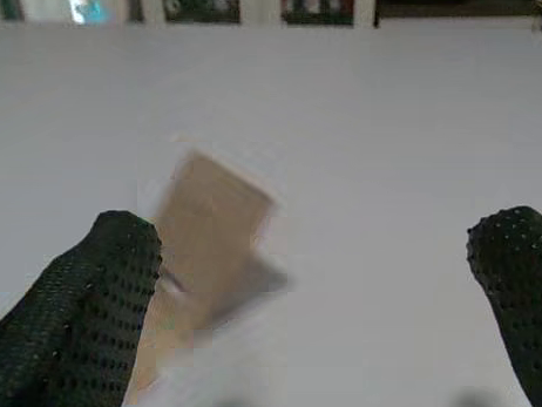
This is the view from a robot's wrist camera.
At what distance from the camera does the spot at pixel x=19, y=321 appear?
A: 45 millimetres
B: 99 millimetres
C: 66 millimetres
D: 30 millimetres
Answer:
C
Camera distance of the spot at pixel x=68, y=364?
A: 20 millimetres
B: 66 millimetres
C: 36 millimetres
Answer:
B
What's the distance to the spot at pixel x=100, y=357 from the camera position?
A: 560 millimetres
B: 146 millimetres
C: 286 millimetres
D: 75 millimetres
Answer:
D
